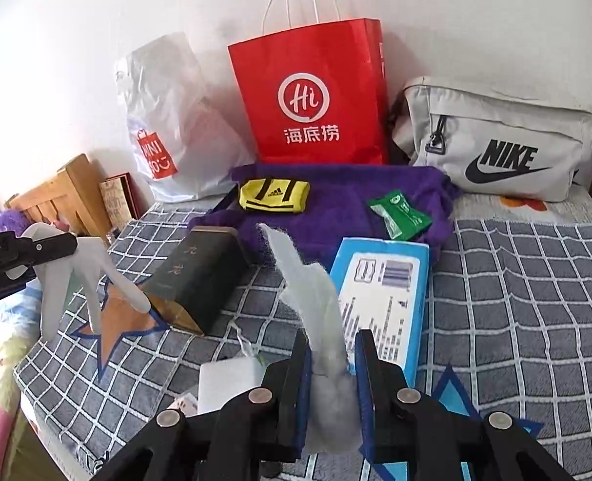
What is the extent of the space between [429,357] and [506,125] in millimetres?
354

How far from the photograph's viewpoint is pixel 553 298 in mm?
238

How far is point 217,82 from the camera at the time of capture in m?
0.578

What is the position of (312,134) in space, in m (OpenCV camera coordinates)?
(0.024, -0.178, 0.481)

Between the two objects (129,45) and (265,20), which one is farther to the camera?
(129,45)

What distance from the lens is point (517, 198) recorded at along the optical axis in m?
0.386

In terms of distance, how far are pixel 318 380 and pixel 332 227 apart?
0.318m

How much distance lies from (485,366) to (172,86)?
56.9 centimetres

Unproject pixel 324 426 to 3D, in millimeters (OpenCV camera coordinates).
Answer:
(8, 64, 90)

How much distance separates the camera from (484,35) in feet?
1.185

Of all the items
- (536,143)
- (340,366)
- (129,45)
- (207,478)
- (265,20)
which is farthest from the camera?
(129,45)

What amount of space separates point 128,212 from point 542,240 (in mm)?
1064

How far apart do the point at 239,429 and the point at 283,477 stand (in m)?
0.187

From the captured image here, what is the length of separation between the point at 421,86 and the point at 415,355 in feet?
1.268

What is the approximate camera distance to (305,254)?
344 millimetres

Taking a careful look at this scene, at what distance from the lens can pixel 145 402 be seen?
0.859 feet

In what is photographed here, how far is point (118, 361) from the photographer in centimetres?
31.2

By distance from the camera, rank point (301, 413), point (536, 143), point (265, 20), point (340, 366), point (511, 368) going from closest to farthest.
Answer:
point (301, 413), point (340, 366), point (511, 368), point (536, 143), point (265, 20)

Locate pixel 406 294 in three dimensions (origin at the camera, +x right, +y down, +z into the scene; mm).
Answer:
(91, 44, 234)

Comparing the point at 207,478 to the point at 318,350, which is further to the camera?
the point at 318,350

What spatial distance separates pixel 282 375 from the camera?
0.090 metres

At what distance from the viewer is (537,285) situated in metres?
0.259

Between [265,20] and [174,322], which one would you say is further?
[265,20]
